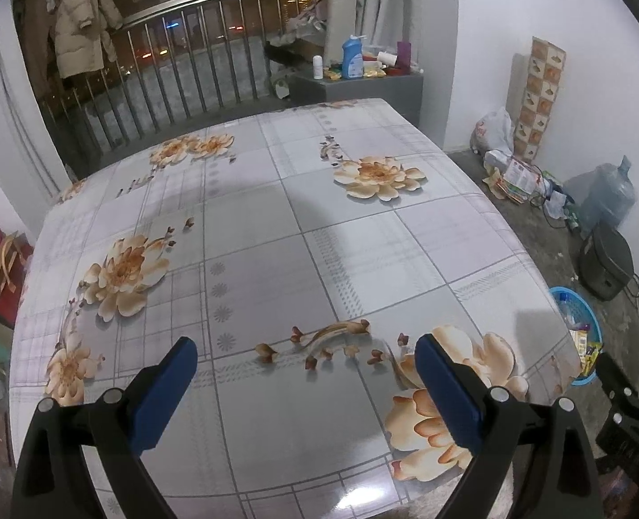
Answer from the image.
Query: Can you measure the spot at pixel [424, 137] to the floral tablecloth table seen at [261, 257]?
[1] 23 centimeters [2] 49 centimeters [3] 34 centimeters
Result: 3
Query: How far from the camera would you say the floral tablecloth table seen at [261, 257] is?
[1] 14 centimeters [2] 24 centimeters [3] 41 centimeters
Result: 2
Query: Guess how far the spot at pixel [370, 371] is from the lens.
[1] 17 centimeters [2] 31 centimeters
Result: 1
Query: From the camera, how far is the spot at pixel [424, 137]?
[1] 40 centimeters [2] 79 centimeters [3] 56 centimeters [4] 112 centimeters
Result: 1
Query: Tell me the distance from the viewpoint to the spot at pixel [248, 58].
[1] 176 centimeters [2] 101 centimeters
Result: 1
